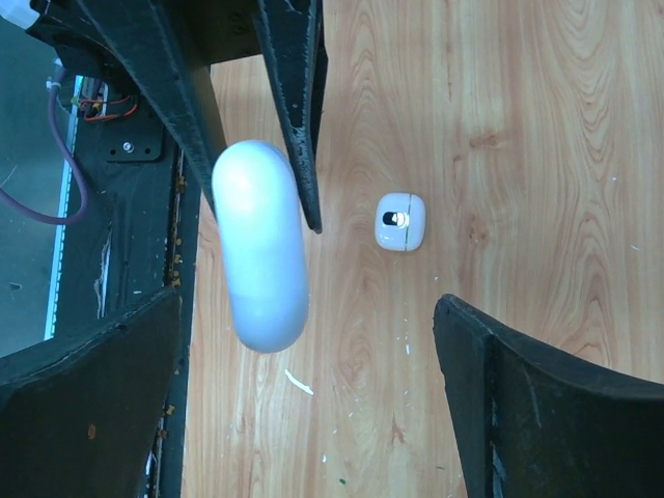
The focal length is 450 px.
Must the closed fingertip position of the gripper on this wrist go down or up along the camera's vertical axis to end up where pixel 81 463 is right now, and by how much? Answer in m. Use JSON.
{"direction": "down", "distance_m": 0.025}

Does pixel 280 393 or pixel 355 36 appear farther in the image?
pixel 355 36

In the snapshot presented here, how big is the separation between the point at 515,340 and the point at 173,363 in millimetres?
101

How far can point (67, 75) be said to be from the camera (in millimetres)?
496

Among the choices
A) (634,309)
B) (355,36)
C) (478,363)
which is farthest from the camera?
(355,36)

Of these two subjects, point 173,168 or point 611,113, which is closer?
point 611,113

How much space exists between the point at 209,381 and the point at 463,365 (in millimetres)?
365

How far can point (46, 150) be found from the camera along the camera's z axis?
48.9 centimetres

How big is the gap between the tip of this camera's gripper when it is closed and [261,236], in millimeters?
32

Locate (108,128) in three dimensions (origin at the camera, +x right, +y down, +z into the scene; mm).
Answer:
(-243, -131, 475)

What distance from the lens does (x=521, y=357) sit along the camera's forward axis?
0.088 metres

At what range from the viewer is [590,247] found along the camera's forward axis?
401 mm

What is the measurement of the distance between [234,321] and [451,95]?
0.374 m

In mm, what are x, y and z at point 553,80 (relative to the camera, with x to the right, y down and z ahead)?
(212, -161, 426)

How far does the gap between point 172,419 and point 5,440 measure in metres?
0.426

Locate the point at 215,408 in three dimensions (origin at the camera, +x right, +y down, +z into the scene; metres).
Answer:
(-0.113, 0.154, 0.428)

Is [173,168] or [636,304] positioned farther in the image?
[173,168]

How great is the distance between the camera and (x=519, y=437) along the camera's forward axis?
84 mm

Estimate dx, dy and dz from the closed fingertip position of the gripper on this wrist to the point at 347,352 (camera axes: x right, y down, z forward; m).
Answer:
(0.022, 0.079, 0.269)

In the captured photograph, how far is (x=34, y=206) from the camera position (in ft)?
1.578

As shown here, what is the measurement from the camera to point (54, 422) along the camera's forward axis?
7.7cm

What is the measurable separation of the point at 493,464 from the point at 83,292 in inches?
18.36

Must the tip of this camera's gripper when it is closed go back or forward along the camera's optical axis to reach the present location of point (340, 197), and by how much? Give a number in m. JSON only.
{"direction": "forward", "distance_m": 0.290}

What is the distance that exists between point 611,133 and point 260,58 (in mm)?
353

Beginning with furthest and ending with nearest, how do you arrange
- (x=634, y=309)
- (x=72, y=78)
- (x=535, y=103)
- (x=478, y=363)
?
(x=72, y=78) → (x=535, y=103) → (x=634, y=309) → (x=478, y=363)

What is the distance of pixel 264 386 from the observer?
424 millimetres

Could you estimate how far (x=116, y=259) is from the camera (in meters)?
0.460
